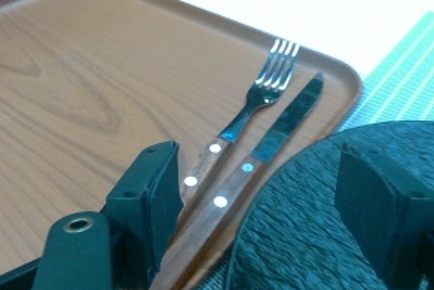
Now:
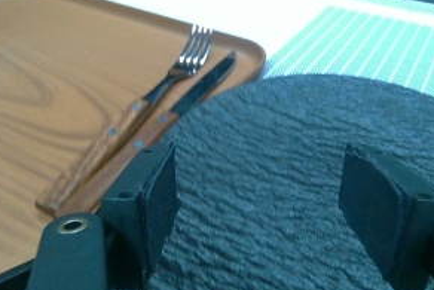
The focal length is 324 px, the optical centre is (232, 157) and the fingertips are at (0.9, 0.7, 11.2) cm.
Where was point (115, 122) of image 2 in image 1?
[192, 167]
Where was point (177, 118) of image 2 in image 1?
[264, 168]
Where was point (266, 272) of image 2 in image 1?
out of view
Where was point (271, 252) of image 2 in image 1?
out of view
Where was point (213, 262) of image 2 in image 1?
out of view
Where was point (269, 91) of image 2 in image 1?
[375, 141]
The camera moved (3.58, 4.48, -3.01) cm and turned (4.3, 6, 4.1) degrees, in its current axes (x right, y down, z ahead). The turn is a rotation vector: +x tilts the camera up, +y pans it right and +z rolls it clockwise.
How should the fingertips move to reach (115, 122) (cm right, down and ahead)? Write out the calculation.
Same point in image 1: (192, 167)
Lens distortion: small
Without the rotation = (192, 167) rotated by (-4.3, -6, -4.1) degrees = (158, 196)
Shift in y = 196 - 122 = 74 px
Pixels from centre = 196 - 157 = 39 px
Depth = (focal length × move down - pixels from centre × move ahead) / shift = (324 × 4.48 - 39 × (-3.01)) / 74 = (1451.52 - (-117.39)) / 74 = 1568.91 / 74 = 21.2 cm
Right of the camera = (x - centre x) × depth / focal length = (115 - 232) × 21.2 / 324 = -7.7 cm
Down from the camera = (y - centre y) × depth / focal length = (122 - 157) × 21.2 / 324 = -2.3 cm
Offset = (right, down, depth) - fingertips = (-7.7, -2.3, 21.2) - (0.9, 0.7, 11.2) = (-8.6, -3.0, 10.0) cm
Is that point where the fingertips would close? no
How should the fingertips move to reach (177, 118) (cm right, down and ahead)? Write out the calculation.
Same point in image 1: (264, 168)
Lens distortion: small
Without the rotation = (264, 168) rotated by (-4.3, -6, -4.1) degrees = (232, 191)
Shift in y = 191 - 118 = 73 px
Pixels from centre = 191 - 157 = 34 px
Depth = (focal length × move down - pixels from centre × move ahead) / shift = (324 × 4.48 - 34 × (-3.01)) / 73 = (1451.52 - (-102.34)) / 73 = 1553.86 / 73 = 21.3 cm
Right of the camera = (x - centre x) × depth / focal length = (177 - 232) × 21.3 / 324 = -3.6 cm
Down from the camera = (y - centre y) × depth / focal length = (118 - 157) × 21.3 / 324 = -2.6 cm
Offset = (right, down, depth) - fingertips = (-3.6, -2.6, 21.3) - (0.9, 0.7, 11.2) = (-4.5, -3.3, 10.1) cm
Is that point where the fingertips would close? no
